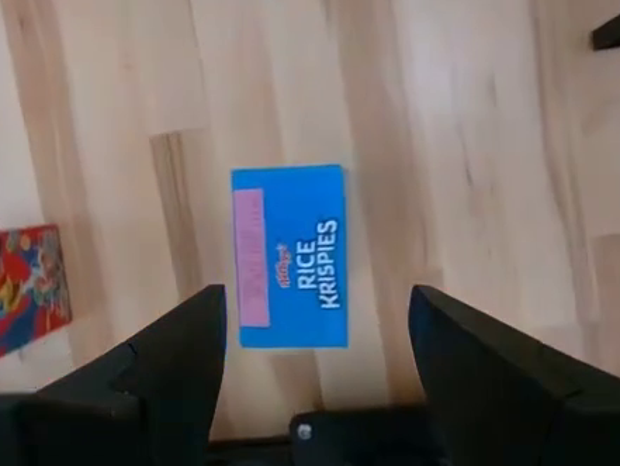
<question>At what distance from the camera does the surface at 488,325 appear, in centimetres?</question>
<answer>8.5 cm</answer>
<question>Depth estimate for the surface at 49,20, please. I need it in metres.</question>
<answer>0.264 m</answer>
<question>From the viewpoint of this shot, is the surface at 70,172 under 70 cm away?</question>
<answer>yes</answer>
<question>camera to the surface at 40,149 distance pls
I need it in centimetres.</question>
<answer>27.0 cm</answer>
